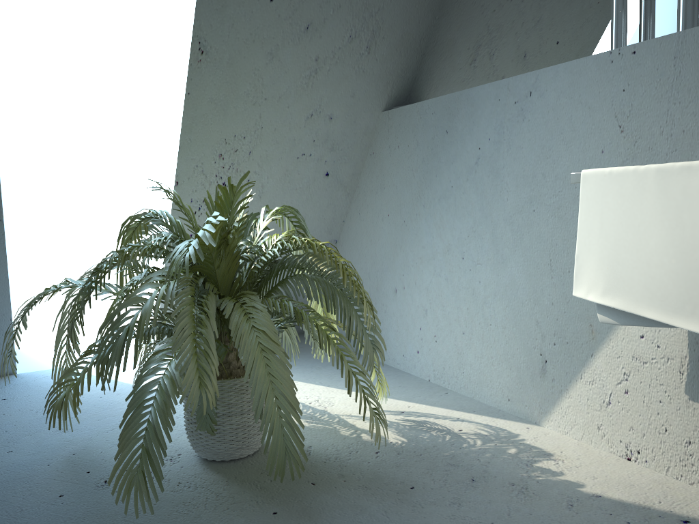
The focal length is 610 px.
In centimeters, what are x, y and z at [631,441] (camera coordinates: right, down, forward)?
(85, 54, 182)

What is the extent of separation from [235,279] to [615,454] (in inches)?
51.5

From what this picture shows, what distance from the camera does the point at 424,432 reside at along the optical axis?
2094mm

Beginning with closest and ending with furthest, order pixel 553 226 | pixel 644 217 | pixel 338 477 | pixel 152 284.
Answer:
pixel 644 217 → pixel 152 284 → pixel 338 477 → pixel 553 226

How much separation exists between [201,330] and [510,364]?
4.00 feet

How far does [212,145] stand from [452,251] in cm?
112

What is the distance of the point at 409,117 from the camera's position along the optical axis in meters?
2.68

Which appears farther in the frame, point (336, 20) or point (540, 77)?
point (336, 20)

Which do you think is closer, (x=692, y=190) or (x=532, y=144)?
(x=692, y=190)

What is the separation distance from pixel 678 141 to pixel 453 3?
129 centimetres

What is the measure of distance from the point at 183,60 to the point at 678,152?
1.79 meters

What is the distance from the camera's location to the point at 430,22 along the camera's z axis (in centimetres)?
266

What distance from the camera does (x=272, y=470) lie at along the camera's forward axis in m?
1.55

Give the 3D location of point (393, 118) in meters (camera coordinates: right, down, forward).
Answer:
(0.20, -0.66, 2.79)

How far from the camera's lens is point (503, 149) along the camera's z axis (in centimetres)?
219

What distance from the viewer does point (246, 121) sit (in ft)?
8.53

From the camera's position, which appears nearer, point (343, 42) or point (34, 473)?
point (34, 473)

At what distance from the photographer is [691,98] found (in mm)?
1585

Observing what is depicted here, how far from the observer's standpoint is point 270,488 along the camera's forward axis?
5.63ft

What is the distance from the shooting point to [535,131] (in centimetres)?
206

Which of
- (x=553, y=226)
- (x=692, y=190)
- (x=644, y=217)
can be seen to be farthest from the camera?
(x=553, y=226)

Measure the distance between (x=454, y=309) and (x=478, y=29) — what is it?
1136 millimetres

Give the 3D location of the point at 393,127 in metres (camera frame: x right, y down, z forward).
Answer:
(0.20, -0.62, 2.80)
